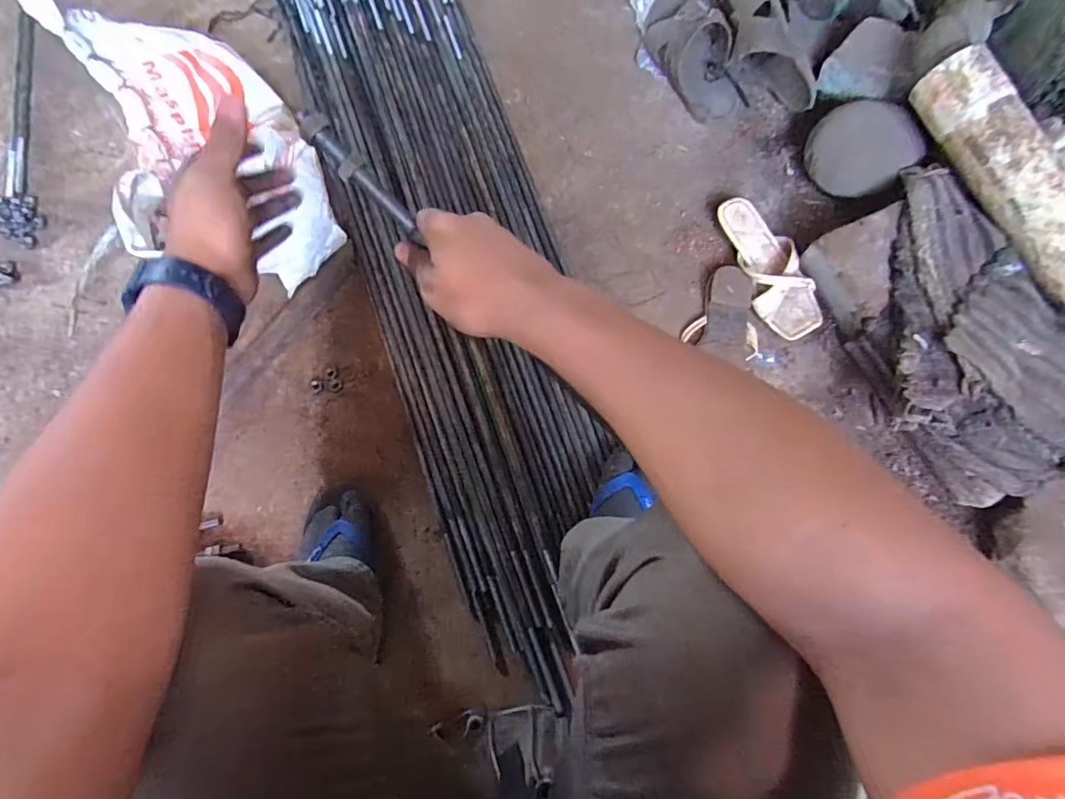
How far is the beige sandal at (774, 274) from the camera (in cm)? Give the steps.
Edges: (734, 197), (804, 337)
True size: about 24.7 cm
Size in the image = sqrt((804 - 734)^2 + (337 - 197)^2) = 157 px
Focal length: about 500 px
Distance = focal length * true size / size in the image = 500 * 24.7 / 157 = 78.7 cm
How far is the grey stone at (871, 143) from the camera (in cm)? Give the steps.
Edges: (803, 149), (926, 149)
True size: about 20.1 cm
Size in the image = 926 - 803 = 123 px
Distance = focal length * true size / size in the image = 500 * 20.1 / 123 = 81.7 cm
